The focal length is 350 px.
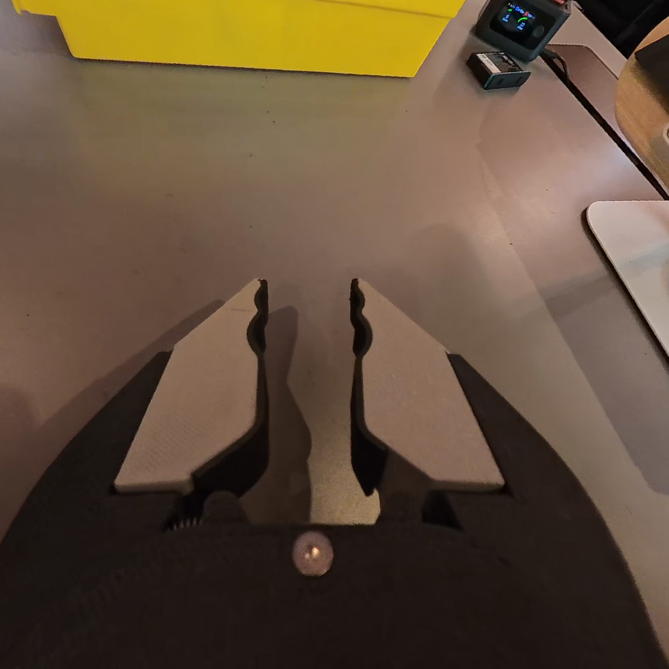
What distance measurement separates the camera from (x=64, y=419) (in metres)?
0.137

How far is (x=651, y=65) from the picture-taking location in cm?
21.7

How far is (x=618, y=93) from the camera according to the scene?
22.8cm

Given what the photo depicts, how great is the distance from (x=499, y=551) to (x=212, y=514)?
0.150ft

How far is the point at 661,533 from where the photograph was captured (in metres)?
0.213

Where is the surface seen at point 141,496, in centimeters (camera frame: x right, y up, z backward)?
(-3.4, -2.8, -6.0)

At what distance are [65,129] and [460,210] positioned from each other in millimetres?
260

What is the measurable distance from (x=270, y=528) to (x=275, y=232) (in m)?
0.175

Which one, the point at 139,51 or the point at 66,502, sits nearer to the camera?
the point at 66,502

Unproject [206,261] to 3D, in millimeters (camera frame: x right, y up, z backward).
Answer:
(-70, 40, -181)

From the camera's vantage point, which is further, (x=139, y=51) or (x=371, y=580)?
(x=139, y=51)

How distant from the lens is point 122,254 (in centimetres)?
16.7

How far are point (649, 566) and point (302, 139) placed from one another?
0.321 metres

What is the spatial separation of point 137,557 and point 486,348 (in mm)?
211

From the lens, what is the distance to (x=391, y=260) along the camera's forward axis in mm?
222

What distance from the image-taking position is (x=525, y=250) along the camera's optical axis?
0.266 meters

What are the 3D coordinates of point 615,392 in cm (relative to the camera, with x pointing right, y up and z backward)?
(18.1, -3.6, -24.2)

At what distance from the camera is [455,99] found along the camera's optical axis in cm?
31.3

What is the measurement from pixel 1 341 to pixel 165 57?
0.664 ft

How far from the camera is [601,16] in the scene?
152.9 cm
